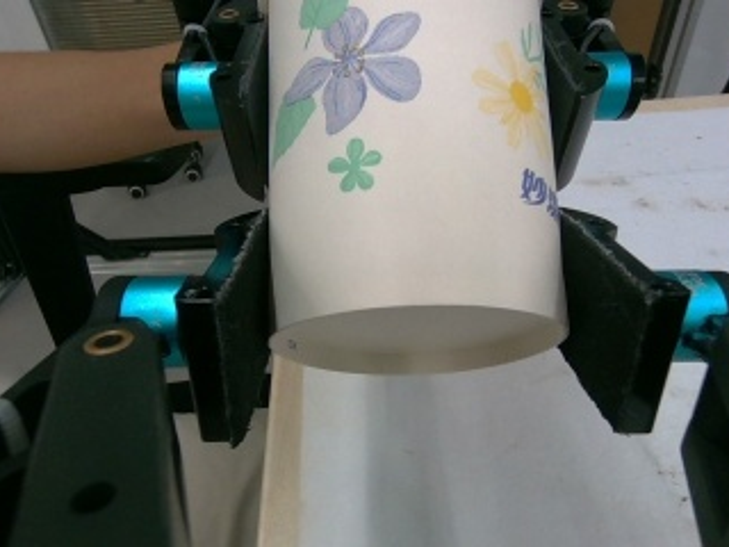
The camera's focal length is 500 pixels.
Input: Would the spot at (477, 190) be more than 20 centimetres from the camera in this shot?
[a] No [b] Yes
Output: [a] No
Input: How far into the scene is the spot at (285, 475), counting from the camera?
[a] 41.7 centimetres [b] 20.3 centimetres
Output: [b] 20.3 centimetres
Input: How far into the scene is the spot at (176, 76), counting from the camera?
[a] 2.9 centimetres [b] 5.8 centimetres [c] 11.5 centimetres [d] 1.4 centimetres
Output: [c] 11.5 centimetres
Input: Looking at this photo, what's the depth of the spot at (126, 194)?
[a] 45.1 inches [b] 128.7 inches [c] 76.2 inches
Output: [c] 76.2 inches
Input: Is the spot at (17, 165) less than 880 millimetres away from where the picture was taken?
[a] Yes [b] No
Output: [a] Yes
